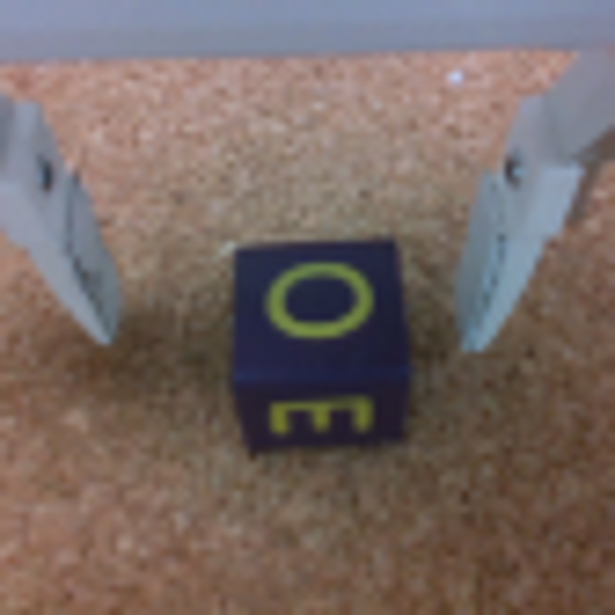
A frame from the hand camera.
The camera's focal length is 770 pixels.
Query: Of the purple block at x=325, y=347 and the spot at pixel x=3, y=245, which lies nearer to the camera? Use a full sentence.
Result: Looking at the purple block at x=325, y=347 and the spot at pixel x=3, y=245, what sits nearer the lens is the purple block at x=325, y=347.
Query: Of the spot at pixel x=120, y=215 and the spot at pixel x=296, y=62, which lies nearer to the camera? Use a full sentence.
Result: Looking at the spot at pixel x=120, y=215 and the spot at pixel x=296, y=62, what sits nearer the lens is the spot at pixel x=120, y=215.
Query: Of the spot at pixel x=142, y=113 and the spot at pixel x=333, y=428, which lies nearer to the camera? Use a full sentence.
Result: Looking at the spot at pixel x=142, y=113 and the spot at pixel x=333, y=428, what sits nearer the lens is the spot at pixel x=333, y=428.
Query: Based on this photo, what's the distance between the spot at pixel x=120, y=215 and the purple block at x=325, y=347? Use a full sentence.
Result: The direct distance between the spot at pixel x=120, y=215 and the purple block at x=325, y=347 works out to 3.7 inches.
